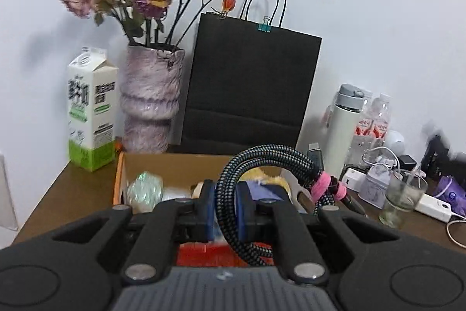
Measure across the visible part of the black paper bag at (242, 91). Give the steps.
Real size ≈ 24.9 cm
Edges: (190, 81), (306, 104)
Size in pixels = √((306 − 190)² + (104 − 81)²) = 118 px
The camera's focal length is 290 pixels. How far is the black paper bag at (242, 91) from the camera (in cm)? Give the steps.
Distance = focal length × real size ÷ size in pixels = 290 × 24.9 ÷ 118 = 61.2 cm
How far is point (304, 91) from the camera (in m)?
0.591
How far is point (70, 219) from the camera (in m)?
0.378
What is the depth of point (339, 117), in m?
0.594
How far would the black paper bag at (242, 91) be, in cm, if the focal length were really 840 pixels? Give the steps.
Distance = focal length × real size ÷ size in pixels = 840 × 24.9 ÷ 118 = 177.3 cm
